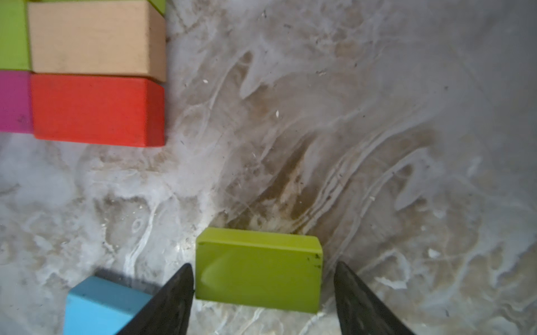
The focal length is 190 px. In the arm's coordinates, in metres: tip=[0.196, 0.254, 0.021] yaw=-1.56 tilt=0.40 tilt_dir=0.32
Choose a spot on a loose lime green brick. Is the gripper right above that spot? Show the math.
Loose lime green brick: at (258, 278)
Where the gripper would land: (266, 273)
Error right in the image ≈ -0.003 m
Error up in the image ≈ 0.002 m
Image right, in the arm's axes = (cos(yaw), sin(yaw)) = (cos(-1.56), sin(-1.56)) = (0.011, -1.000)
Image up, in the arm's axes = (-sin(yaw), cos(yaw)) = (1.000, 0.011)
Move = error right × image right + error up × image up = -0.003 × (0.011, -1.000) + 0.002 × (1.000, 0.011) = (0.002, 0.003) m
New position = tip + move = (0.196, 0.254) + (0.002, 0.003) = (0.198, 0.257) m
Length of the move = √(0.002² + 0.003²) = 0.004 m
Lined up (within 0.02 m)? 0.004 < 0.02, so yes
